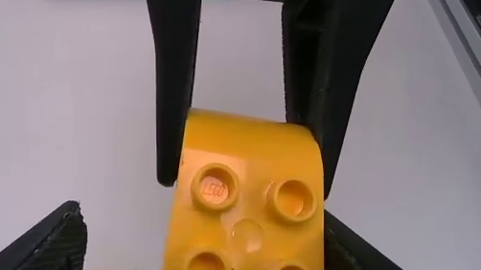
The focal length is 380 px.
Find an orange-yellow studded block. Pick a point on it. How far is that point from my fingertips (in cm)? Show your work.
Where the fingertips would meet: pixel (189, 223), depth ≈ 9.5 cm
Orange-yellow studded block: pixel (243, 254), depth ≈ 7.4 cm
Forward = object depth - fingertip depth = 7.4 - 9.5 = -2.1 cm
Right of the fingertips ≈ 1.1 cm
Down from the fingertips ≈ -0.2 cm
Straight-line distance = √(forward² + right² + down²) = √((-2.1)² + 1.1² + (-0.2)²) = 2.4 cm
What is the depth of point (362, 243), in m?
0.071
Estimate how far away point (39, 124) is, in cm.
38.4
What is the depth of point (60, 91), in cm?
41.0
